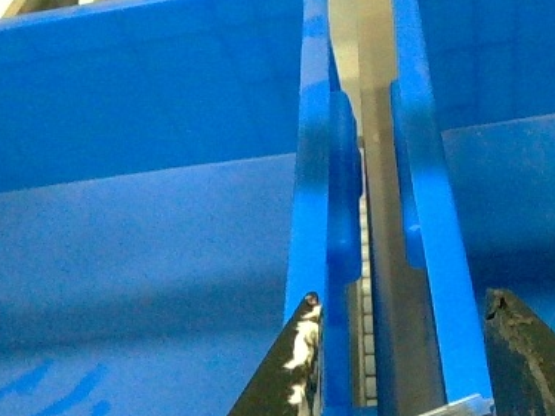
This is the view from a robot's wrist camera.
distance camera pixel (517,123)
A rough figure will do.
~45 centimeters
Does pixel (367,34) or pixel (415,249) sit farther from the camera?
Pixel (367,34)
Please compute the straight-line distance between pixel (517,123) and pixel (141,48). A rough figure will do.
~28 centimeters
